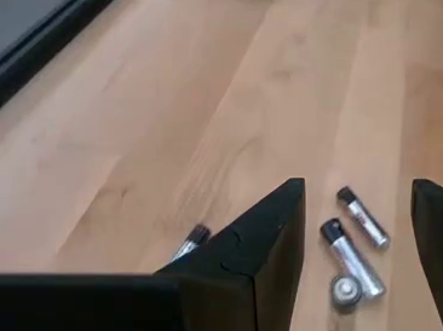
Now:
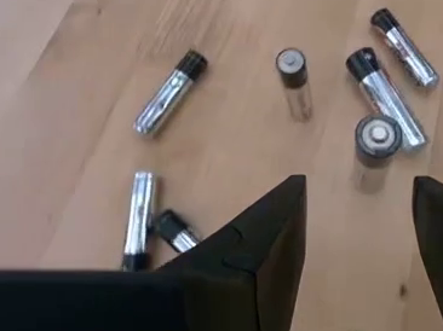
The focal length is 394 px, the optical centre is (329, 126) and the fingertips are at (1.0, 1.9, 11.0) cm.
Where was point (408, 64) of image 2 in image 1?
[366, 229]
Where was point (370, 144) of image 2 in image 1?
[340, 296]
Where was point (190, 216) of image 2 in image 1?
out of view
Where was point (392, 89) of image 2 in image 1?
[356, 251]
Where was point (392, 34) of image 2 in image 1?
[353, 205]
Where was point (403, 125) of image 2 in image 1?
[365, 279]
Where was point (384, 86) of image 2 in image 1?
[349, 248]
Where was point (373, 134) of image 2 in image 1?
[342, 288]
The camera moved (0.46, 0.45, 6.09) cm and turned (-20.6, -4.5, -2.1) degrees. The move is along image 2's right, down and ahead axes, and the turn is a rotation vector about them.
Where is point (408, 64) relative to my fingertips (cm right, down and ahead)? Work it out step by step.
Match in image 1: (366, 229)
Lens distortion: small
Corrected for the turn = (366, 229) rotated by (20.6, 4.5, 2.1) degrees = (395, 87)
Parallax in y = 87 - 64 = 23 px
Pixels from centre = 87 - 126 = -39 px
Depth = (focal length × move down - pixels from centre × move ahead) / parallax = (394 × 0.45 - (-39) × 6.09) / 23 = (177.3 - (-237.51)) / 23 = 414.81 / 23 = 18.0 cm
Right of the camera = (x - centre x) × depth / focal length = (408 - 329) × 18.0 / 394 = 3.6 cm
Down from the camera = (y - centre y) × depth / focal length = (64 - 126) × 18.0 / 394 = -2.8 cm
From the fingertips = (right, down, depth) - fingertips = (3.6, -2.8, 18.0) - (1.0, 1.9, 11.0) = (2.6, -4.7, 7.0) cm
Is that point where the fingertips would close? no
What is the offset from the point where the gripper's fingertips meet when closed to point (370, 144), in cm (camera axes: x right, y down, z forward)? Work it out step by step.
Match in image 1: (340, 296)
Lens distortion: small
Corrected for the turn = (340, 296) rotated by (20.6, 4.5, 2.1) degrees = (366, 146)
Parallax in x = 366 - 370 = -4 px, too small to triangulate
Depth by eye ≈ 11.6 cm
Right of the camera = (x - centre x) × depth / focal length = (370 - 329) × 11.6 / 394 = 1.2 cm
Down from the camera = (y - centre y) × depth / focal length = (144 - 126) × 11.6 / 394 = 0.5 cm
From the fingertips = (right, down, depth) - fingertips = (1.2, 0.5, 11.6) - (1.0, 1.9, 11.0) = (0.2, -1.4, 0.6) cm
Is that point where the fingertips would close? maybe
